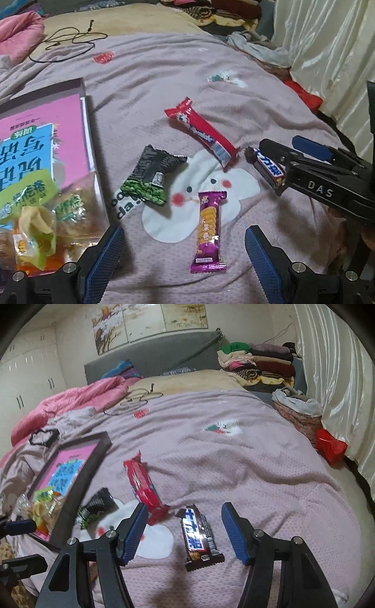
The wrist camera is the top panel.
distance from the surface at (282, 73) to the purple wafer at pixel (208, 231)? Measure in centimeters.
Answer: 143 centimeters
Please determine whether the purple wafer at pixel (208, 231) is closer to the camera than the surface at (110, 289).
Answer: no
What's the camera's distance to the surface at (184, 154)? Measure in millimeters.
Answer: 240 millimeters
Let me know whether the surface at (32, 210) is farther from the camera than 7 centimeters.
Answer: yes
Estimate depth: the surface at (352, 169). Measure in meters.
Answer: 0.15 meters
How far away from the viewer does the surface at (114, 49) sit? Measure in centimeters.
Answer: 46 centimeters
